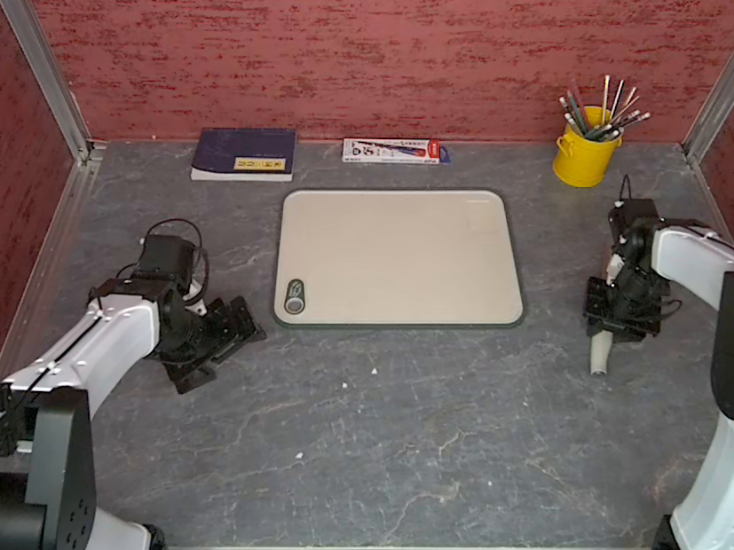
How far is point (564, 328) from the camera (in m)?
0.993
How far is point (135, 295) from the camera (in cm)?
64.5
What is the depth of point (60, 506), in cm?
43.7
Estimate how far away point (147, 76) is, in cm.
114.9
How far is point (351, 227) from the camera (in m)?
1.103
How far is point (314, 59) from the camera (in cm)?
112.3
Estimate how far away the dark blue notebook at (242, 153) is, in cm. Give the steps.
Edge pixels: (193, 153), (291, 153)
True size: about 18.4 cm
Size in pixels = 291 - 193 = 98 px
Focal length: about 640 px
Distance = focal length * true size / size in pixels = 640 * 18.4 / 98 = 120.2 cm
